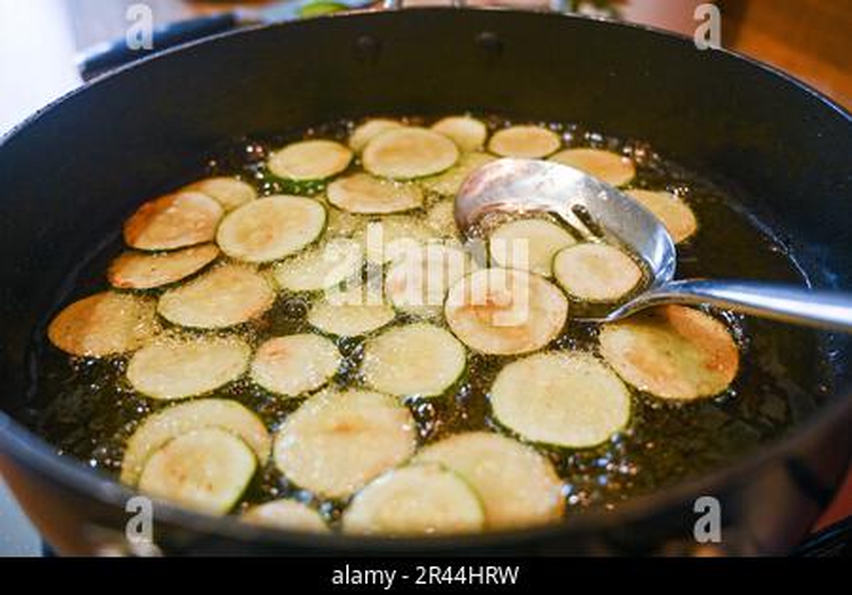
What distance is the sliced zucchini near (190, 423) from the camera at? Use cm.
Looks like 41.9 centimetres.

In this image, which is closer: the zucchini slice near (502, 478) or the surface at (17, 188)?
It's the zucchini slice near (502, 478).

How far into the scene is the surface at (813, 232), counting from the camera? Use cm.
That's 50.3 centimetres.

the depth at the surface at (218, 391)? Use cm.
It's 43.3 centimetres away.

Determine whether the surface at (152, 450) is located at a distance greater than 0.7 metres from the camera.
nope

